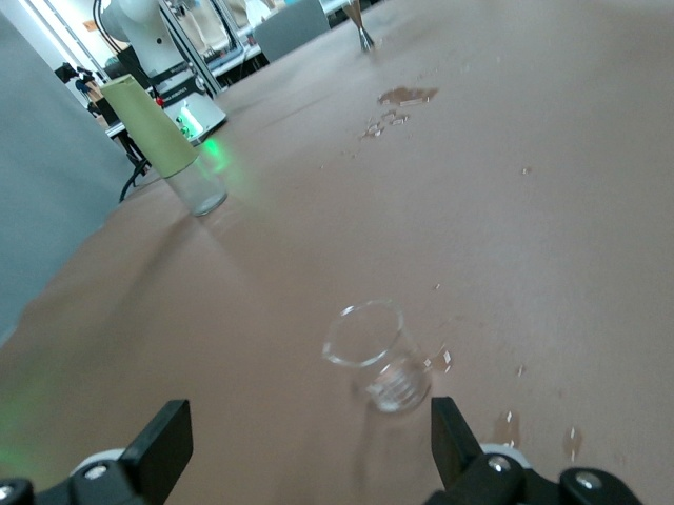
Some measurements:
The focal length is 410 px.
<question>Report the depth value at pixel (538,73). No need to be exact. Say it as you would aloud.</question>
<answer>five hundred twenty millimetres</answer>
<question>What's the range from the camera to the tall pale yellow-green bottle at (166,144)? No need to be exact. Say it as you would aloud.</question>
<answer>six hundred twenty-seven millimetres</answer>
<question>quick check: pixel (484,440) or pixel (413,379) closer to cam?</question>
<answer>pixel (484,440)</answer>
